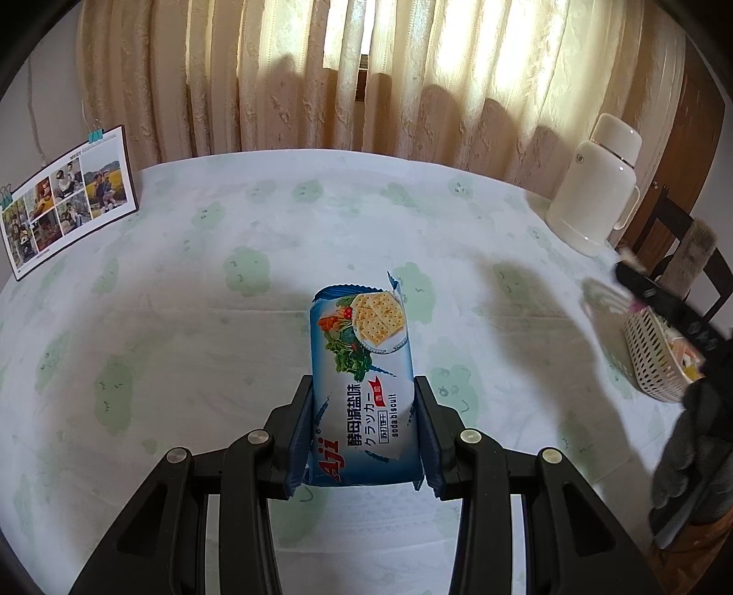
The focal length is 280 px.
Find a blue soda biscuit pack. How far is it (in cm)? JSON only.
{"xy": [365, 424], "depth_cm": 9.4}
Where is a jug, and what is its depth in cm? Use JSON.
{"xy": [591, 211], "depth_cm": 32.1}
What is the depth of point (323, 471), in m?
0.09
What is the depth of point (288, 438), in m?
0.07
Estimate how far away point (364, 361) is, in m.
0.10
